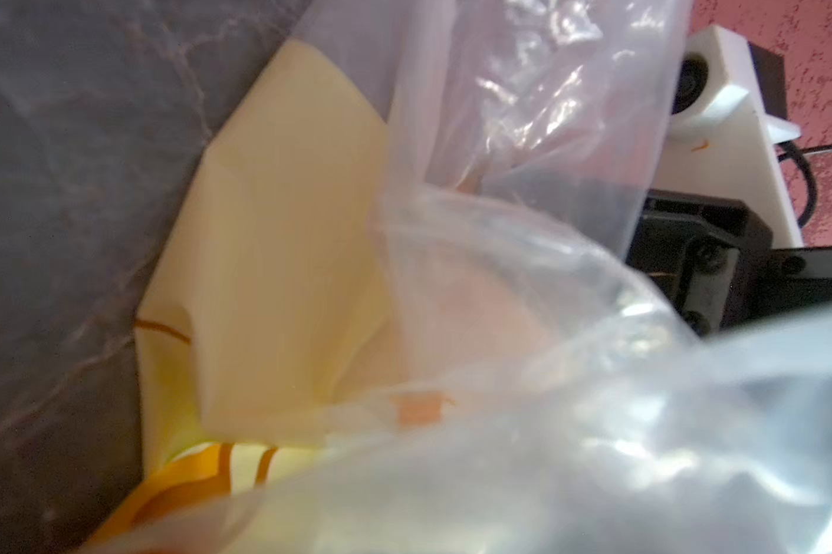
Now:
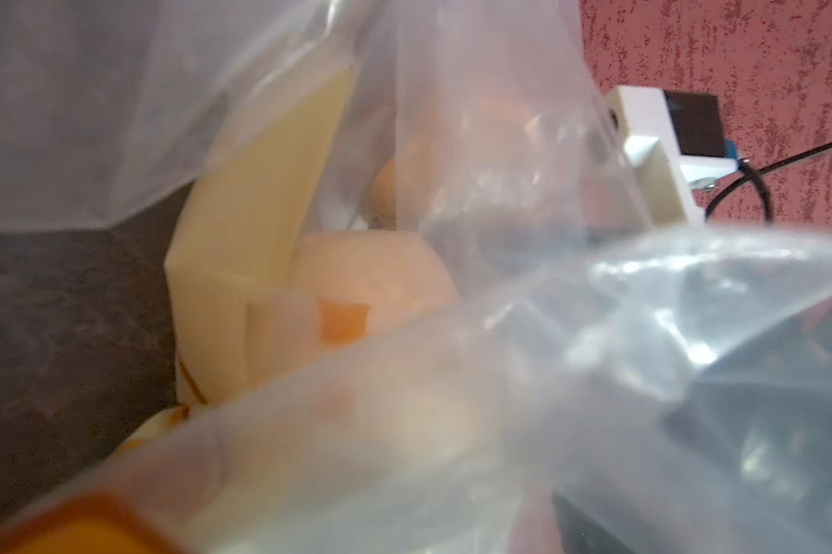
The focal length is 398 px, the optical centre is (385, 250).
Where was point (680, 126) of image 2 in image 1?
moved
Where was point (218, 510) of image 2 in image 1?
moved
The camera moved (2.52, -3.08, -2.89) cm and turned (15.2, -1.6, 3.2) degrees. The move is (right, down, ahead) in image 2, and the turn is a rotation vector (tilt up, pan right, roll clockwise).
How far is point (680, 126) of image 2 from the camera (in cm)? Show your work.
Same point in image 1: it moved, so can't triangulate
Estimated depth: about 16.9 cm
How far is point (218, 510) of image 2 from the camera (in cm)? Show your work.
Same point in image 1: it moved, so can't triangulate
Estimated depth: about 6.7 cm
